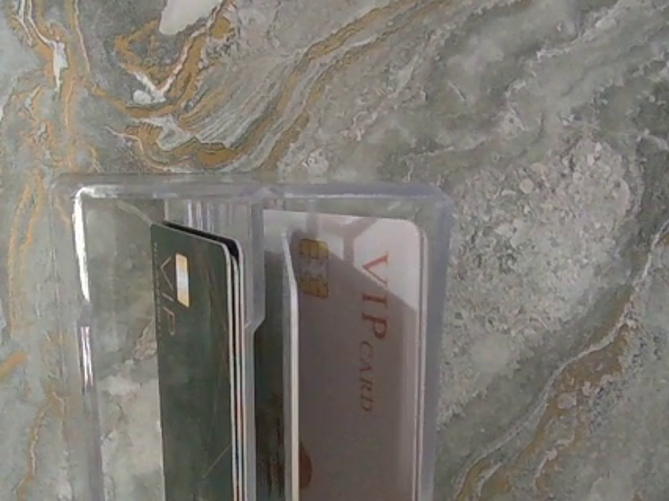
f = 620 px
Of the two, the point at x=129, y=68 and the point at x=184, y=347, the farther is the point at x=129, y=68.
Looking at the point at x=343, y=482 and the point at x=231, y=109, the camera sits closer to the point at x=343, y=482.
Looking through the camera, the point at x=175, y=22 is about 15.4 cm away.
